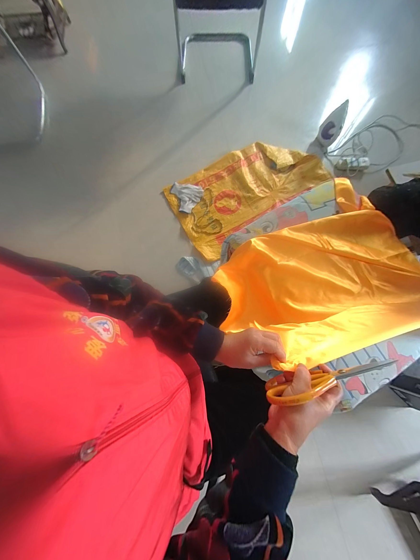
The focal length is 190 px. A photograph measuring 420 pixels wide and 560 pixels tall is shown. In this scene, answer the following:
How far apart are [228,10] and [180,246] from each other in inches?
52.87

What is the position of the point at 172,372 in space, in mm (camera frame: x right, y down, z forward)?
(-55, 134, 275)

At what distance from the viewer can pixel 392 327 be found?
381 millimetres

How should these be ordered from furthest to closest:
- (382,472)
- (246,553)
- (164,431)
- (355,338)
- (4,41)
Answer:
(4,41)
(382,472)
(355,338)
(246,553)
(164,431)

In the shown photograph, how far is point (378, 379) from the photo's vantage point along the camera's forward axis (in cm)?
53.6

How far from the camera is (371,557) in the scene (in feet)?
2.624

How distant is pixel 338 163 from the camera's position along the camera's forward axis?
117.4 centimetres

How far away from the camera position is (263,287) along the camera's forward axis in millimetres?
610

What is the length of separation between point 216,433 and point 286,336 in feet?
0.915

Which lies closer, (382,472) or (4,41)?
(382,472)

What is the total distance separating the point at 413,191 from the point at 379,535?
140.7 centimetres

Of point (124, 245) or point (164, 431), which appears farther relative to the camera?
point (124, 245)

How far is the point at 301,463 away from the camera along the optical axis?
2.625 ft

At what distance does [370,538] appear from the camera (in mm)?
818

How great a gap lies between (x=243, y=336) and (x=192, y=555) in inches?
9.91

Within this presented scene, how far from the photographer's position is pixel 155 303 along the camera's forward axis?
0.331 m

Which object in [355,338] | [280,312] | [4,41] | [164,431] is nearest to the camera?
[164,431]

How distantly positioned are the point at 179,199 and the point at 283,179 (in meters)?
0.659

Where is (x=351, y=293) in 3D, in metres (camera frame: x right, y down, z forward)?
(0.440, 0.043, 0.584)

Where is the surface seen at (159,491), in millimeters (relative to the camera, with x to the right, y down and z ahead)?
(-43, 179, 159)

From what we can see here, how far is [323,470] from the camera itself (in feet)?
2.713

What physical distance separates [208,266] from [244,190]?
1.757ft

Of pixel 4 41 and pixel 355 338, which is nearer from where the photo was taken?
pixel 355 338
